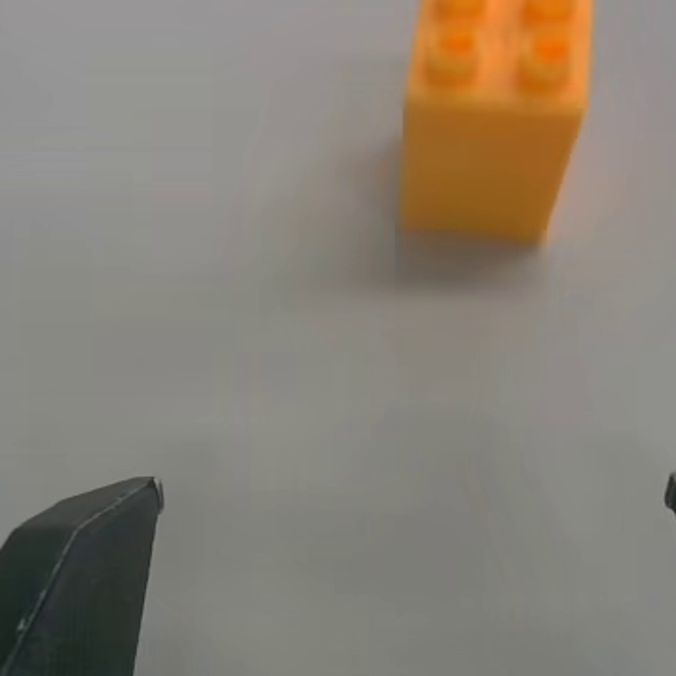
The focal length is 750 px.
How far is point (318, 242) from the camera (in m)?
0.149
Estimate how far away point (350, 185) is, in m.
0.153
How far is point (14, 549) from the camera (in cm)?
7.0
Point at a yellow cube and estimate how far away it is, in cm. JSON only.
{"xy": [500, 61], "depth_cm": 12.5}
